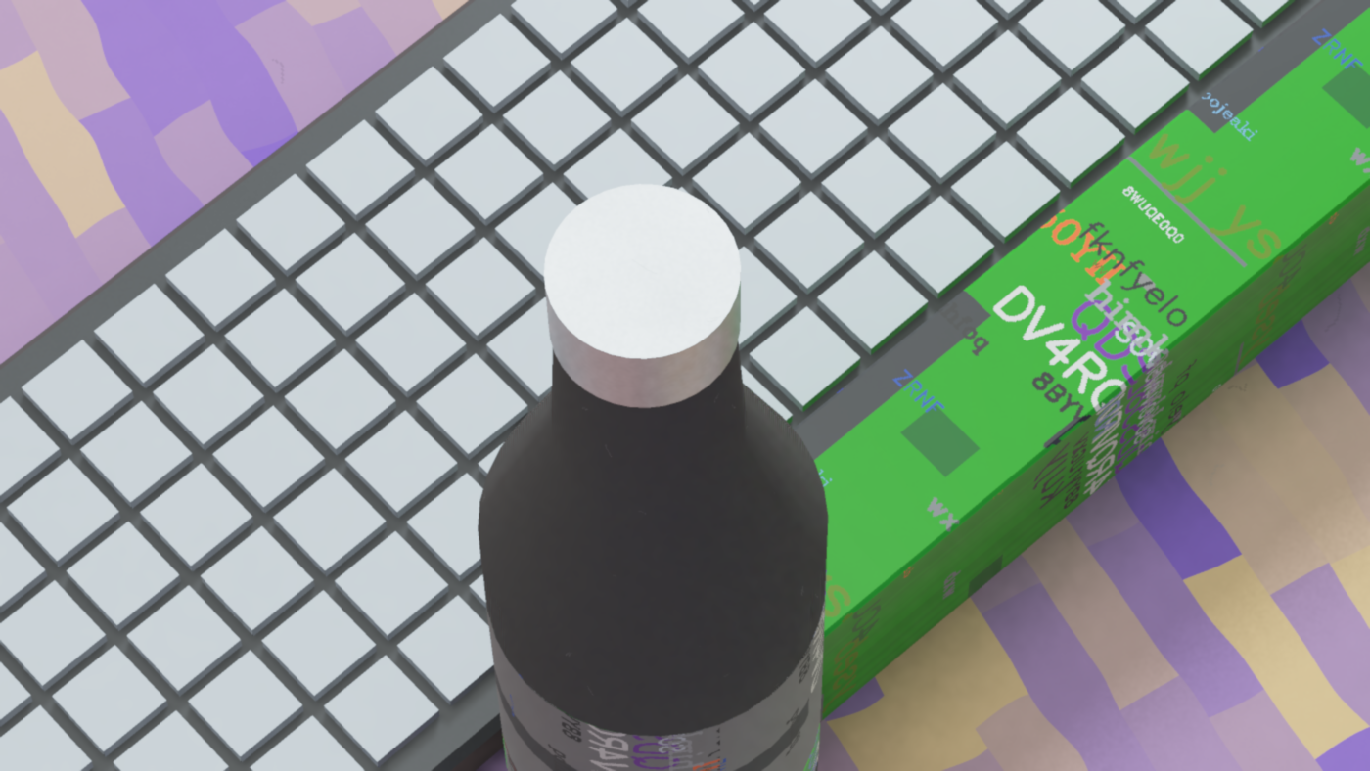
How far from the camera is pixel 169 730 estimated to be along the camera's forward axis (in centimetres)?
88.6

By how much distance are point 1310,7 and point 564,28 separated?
15.9 centimetres

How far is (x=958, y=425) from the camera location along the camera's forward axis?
883 millimetres

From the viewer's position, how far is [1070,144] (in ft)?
3.089

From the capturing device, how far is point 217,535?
90.4 centimetres

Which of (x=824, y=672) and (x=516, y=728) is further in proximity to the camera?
(x=824, y=672)

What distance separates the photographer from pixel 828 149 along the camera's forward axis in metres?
0.942

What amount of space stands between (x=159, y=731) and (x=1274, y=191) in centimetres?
24.6

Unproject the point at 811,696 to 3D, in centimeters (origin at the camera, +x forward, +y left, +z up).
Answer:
(81.1, -2.3, -5.6)

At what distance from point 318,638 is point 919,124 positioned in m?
0.168

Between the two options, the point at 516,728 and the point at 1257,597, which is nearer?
the point at 516,728

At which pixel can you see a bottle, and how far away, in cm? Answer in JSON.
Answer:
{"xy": [653, 518], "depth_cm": 73.0}

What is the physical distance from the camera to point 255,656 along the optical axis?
2.929ft

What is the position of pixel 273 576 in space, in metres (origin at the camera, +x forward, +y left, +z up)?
(0.900, 0.082, -0.038)

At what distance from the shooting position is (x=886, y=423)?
88.3 cm

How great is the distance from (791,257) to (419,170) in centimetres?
8.1

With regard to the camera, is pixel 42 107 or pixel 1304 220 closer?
pixel 1304 220

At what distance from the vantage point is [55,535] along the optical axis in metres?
0.905
